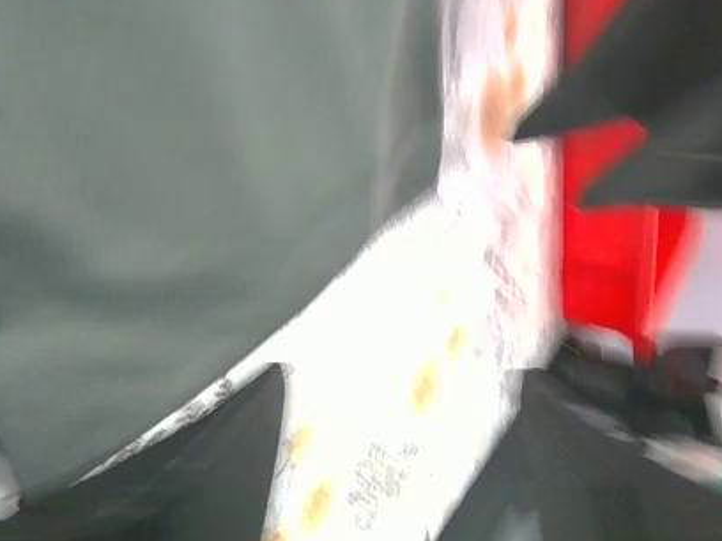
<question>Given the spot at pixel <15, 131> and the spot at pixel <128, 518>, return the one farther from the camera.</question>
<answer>The spot at pixel <15, 131></answer>
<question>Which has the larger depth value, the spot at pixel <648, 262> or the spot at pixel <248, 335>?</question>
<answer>The spot at pixel <648, 262></answer>
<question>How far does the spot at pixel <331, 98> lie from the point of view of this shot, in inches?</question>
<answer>11.3 inches</answer>
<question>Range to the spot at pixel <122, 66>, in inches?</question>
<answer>8.0 inches</answer>
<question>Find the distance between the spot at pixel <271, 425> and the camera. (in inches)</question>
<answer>5.5 inches</answer>
